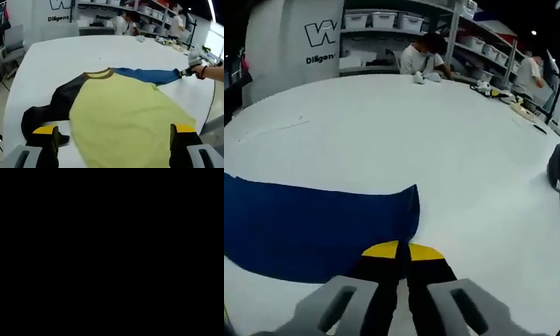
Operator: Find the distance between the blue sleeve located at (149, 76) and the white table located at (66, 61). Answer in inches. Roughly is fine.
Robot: 17 inches
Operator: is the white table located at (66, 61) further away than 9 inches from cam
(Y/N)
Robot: Y
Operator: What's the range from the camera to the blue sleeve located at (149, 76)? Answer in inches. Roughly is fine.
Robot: 18 inches
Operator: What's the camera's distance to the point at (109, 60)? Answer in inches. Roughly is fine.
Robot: 22 inches
